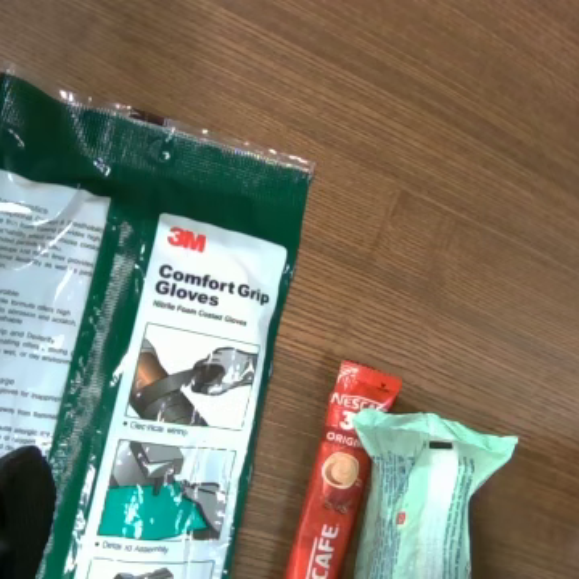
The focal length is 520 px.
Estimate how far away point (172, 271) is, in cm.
21.8
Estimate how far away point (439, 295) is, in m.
0.280
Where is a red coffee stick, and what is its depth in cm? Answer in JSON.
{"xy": [365, 386], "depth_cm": 25.2}
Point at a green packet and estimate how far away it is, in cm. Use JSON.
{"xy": [119, 259], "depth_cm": 21.2}
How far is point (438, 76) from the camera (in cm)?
28.6
